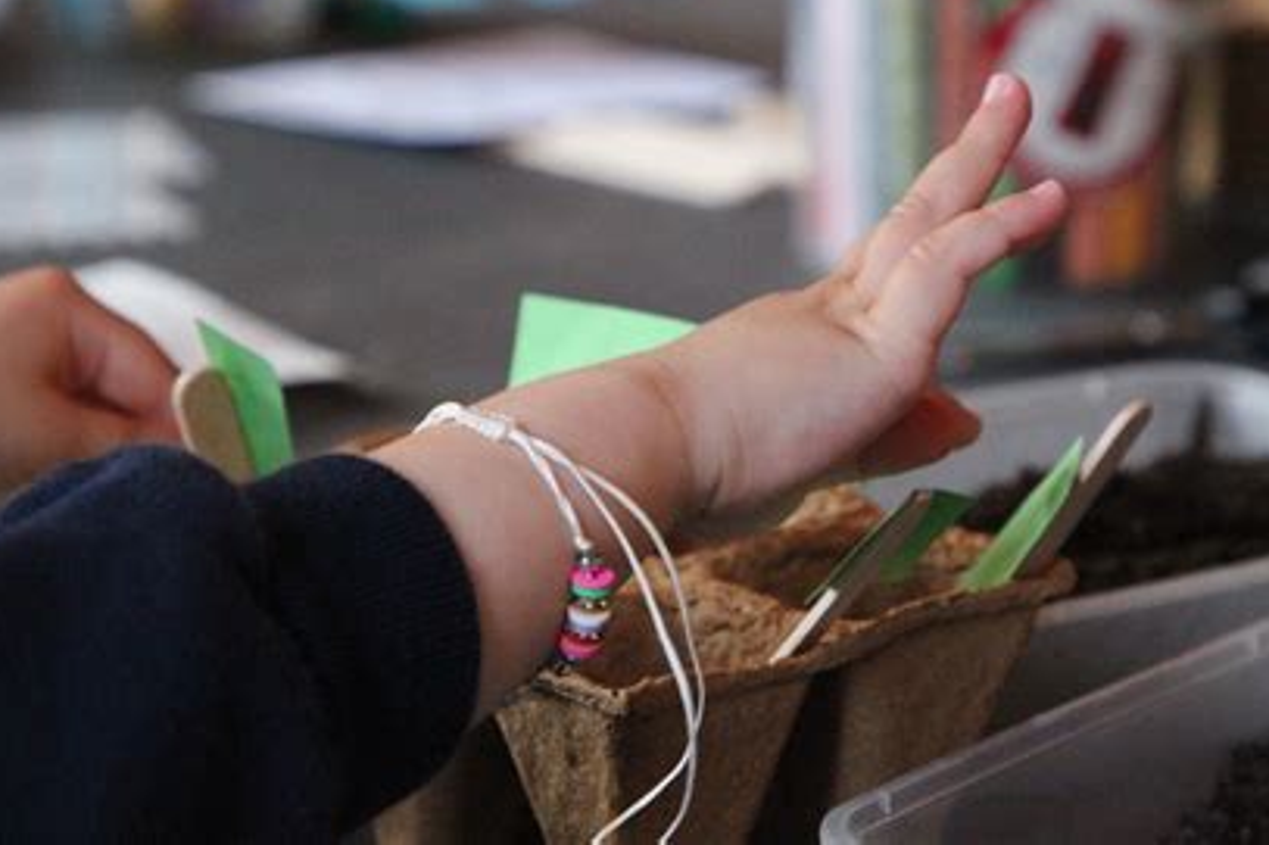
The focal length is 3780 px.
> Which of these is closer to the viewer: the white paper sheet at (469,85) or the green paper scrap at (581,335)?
The green paper scrap.
